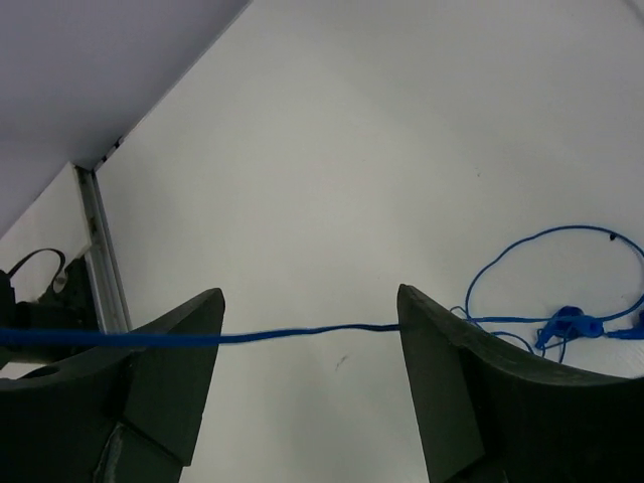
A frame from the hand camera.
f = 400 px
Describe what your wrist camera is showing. Two dark gripper fingers are over a pale, mostly bare surface, with a blue cord stretching across from the left and a looped, knotted blue cord on the right, while a metal edge and some dark objects are at the left.
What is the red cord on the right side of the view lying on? The cord is blue, not red, and it is lying on a plain whitish surface.
what is distance of the table located at (322, 221) to the camera About 331 mm
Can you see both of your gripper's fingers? Yes, two dark fingers are visible at the bottom of the view.
